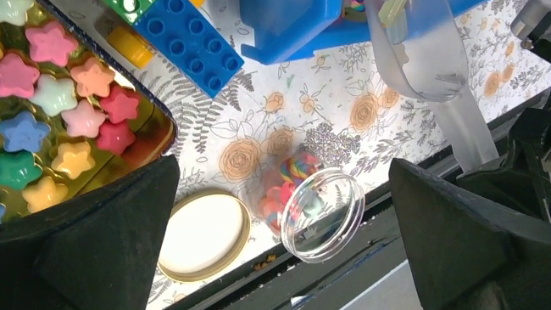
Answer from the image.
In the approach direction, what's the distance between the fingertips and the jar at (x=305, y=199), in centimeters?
6.6 centimeters
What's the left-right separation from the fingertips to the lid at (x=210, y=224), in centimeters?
6.3 centimeters left
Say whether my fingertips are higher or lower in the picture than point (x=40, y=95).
lower
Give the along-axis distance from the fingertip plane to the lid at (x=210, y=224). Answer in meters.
0.052 meters
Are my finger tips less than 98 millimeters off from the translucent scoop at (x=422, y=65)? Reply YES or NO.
NO
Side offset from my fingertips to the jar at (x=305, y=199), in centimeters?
1.9 centimeters right
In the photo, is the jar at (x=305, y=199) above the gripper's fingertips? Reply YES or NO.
NO
